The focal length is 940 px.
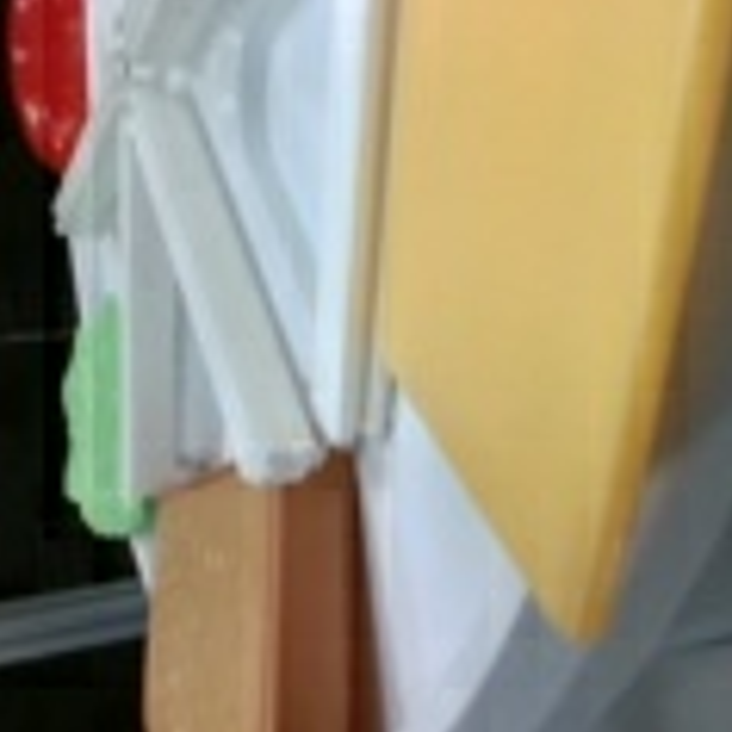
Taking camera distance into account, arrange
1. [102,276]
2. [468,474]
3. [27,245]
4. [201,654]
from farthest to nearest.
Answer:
1. [27,245]
2. [102,276]
3. [201,654]
4. [468,474]

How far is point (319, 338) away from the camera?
13.1cm

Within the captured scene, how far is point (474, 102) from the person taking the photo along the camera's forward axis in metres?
0.092

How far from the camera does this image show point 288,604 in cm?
13.7

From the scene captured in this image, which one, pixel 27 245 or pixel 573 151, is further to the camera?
pixel 27 245

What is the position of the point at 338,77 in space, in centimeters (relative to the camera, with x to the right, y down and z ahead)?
(-0.3, -3.6, 12.0)

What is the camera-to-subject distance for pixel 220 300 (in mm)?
147

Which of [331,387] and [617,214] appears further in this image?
[331,387]

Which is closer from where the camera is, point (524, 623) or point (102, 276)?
point (524, 623)

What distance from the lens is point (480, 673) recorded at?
0.328 ft

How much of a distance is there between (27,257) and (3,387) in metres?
0.092

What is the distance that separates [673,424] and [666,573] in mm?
19

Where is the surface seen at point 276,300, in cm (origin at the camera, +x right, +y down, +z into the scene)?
(-1.4, -1.0, 14.8)

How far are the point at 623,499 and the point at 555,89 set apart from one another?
0.108ft

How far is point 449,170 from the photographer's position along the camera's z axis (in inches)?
3.91

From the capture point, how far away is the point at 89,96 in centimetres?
26.6

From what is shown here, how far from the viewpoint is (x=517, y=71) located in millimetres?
82

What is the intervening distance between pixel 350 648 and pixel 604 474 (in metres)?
0.083

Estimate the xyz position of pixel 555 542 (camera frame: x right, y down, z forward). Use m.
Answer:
(0.015, 0.014, 0.074)

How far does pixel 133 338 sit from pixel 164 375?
1.0 cm

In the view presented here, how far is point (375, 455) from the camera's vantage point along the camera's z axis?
5.43 inches

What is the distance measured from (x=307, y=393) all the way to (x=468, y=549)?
3.7 centimetres

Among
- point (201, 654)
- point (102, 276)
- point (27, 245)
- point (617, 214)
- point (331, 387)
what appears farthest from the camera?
point (27, 245)
